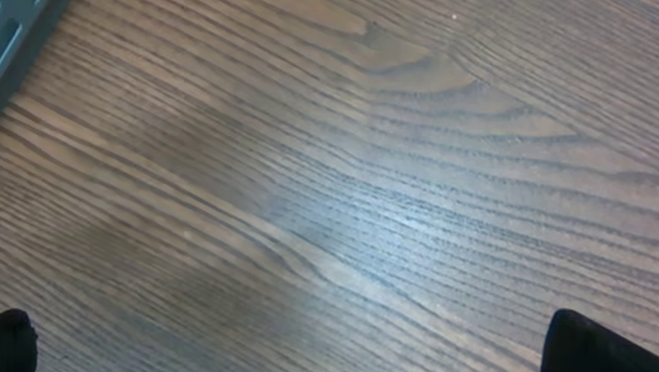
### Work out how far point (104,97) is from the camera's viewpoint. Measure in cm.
Looks like 23.9 centimetres.

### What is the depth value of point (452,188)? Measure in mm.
About 265 millimetres from the camera.

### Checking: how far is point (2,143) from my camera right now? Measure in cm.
22.8 centimetres, roughly.

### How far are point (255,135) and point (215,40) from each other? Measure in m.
About 0.056 metres, straight-line.

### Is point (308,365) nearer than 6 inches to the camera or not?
No.

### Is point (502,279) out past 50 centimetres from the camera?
No.

